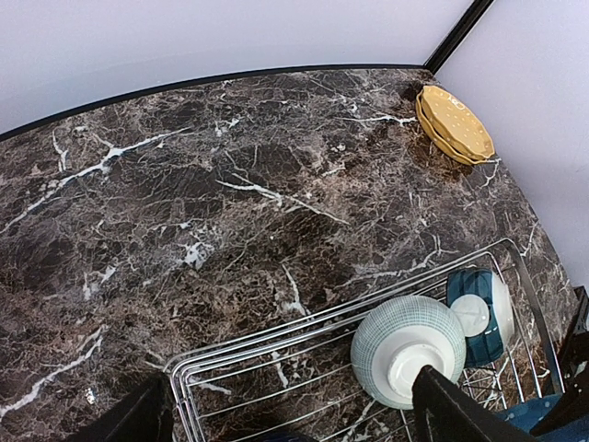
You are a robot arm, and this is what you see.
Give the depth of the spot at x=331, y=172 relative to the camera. Approximately 42.0 centimetres.
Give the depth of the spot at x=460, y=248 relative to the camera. Approximately 44.0 centimetres.
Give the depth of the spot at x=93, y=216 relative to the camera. Approximately 29.3 centimetres.
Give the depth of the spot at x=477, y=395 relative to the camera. Approximately 33.4 centimetres.
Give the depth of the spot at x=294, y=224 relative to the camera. Approximately 36.6 centimetres.
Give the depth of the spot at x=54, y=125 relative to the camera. Approximately 32.0 centimetres.
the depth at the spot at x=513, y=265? Approximately 47.0 centimetres.
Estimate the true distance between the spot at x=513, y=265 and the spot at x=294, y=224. Approximately 42.3 centimetres.
